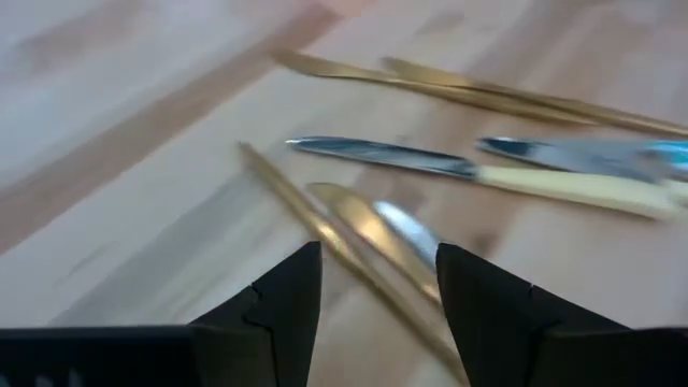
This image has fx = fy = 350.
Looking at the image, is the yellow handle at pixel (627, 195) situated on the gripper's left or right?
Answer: Right.
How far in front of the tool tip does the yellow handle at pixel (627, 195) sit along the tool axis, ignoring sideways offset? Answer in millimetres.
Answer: 78 millimetres.
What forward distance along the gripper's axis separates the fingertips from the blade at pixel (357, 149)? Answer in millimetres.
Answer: 99 millimetres.
